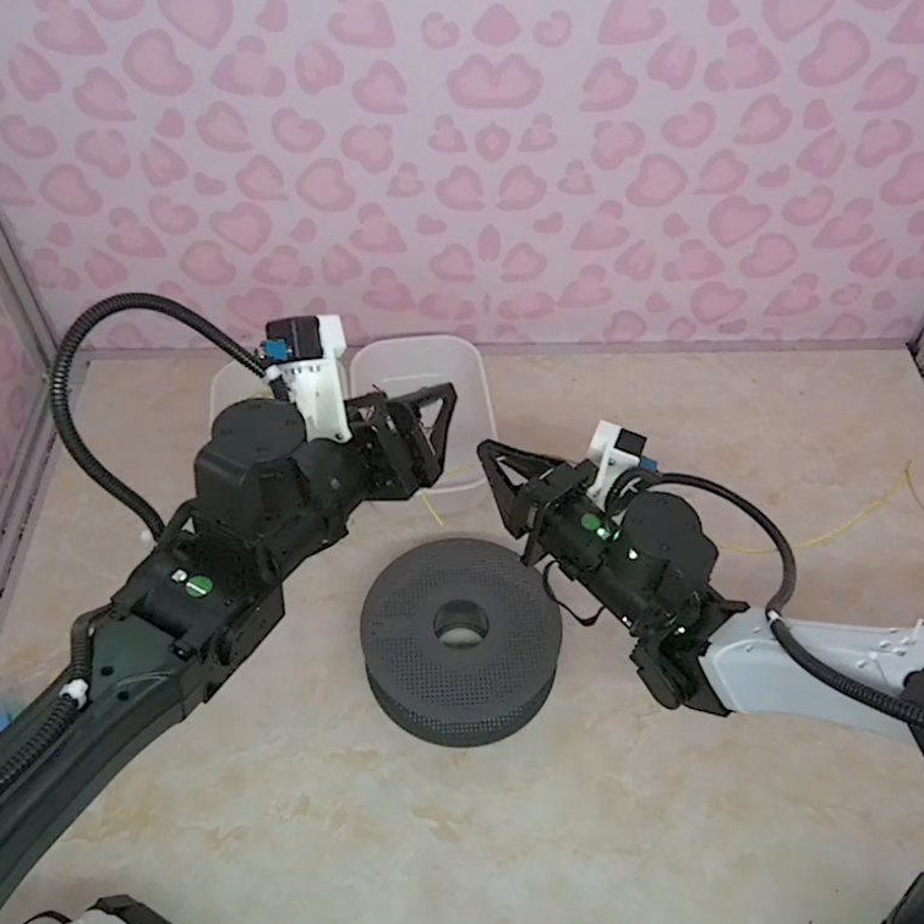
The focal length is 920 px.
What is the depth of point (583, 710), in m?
0.92
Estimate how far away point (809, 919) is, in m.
0.80
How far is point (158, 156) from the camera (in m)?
1.04
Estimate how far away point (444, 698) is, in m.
0.85
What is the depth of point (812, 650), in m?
0.57
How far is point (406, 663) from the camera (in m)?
0.88
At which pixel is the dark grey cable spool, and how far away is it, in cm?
(476, 681), 86.3 cm
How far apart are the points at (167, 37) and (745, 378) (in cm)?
80.6
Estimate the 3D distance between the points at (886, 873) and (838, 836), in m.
0.05
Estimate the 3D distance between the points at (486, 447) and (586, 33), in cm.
45.7
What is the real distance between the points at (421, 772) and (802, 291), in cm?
78.1
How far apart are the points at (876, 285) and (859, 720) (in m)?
0.79
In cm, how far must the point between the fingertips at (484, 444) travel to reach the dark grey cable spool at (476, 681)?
22.8
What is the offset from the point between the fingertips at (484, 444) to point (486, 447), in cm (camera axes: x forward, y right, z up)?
-0.6, 0.2, -0.2
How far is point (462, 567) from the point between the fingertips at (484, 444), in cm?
18.0
